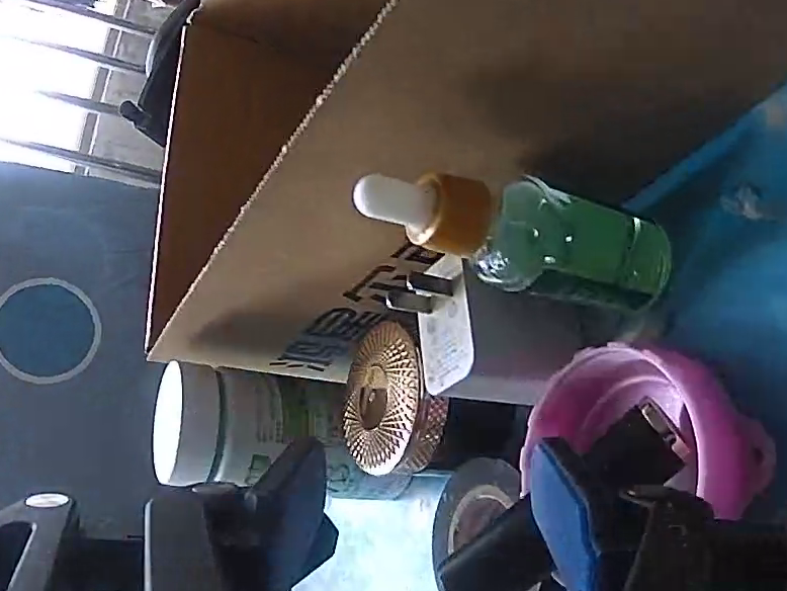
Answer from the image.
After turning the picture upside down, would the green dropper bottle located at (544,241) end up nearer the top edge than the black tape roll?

No

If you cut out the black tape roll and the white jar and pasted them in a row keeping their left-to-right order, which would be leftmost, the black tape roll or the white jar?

The white jar

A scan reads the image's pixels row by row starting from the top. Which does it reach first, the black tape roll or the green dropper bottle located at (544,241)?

The green dropper bottle

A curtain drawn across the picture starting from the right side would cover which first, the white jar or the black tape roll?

The black tape roll

